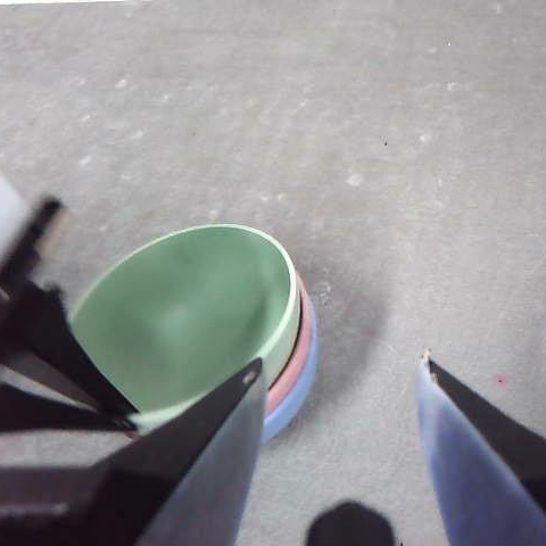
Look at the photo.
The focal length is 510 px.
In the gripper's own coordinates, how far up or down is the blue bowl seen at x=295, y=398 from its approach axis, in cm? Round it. In the wrist camera image, the vertical offset of the blue bowl seen at x=295, y=398 from the gripper's pointing line is 12 cm down.
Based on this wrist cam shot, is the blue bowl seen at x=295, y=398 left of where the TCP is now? Yes
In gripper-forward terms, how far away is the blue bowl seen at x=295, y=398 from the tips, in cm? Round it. Along the gripper's pointing direction, the blue bowl seen at x=295, y=398 lies ahead of the fingertips by 15 cm.
